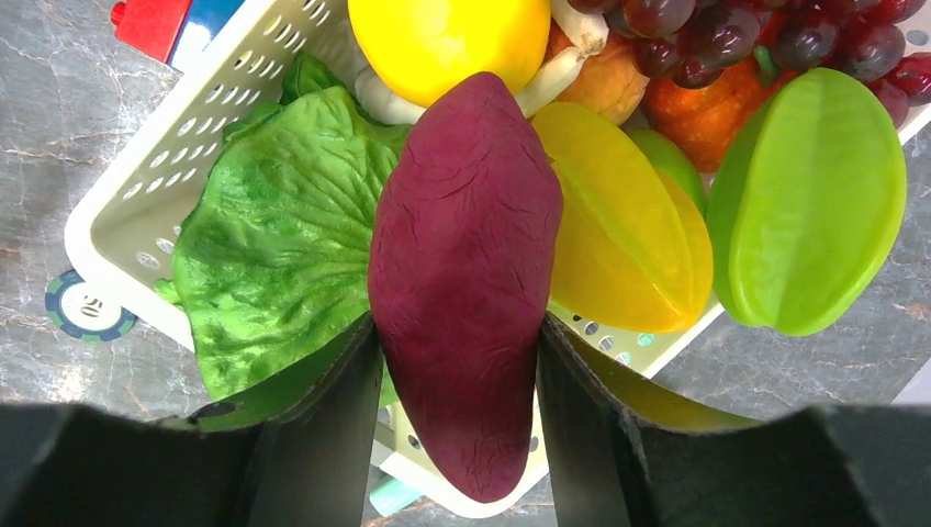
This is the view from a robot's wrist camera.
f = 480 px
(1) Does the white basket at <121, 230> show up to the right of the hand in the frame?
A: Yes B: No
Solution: B
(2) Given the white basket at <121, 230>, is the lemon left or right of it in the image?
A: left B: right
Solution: B
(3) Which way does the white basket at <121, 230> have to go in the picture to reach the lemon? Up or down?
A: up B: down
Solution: A
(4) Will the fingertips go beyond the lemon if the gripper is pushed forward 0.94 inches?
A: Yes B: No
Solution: B
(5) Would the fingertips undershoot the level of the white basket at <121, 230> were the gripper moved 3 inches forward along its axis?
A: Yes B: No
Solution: B
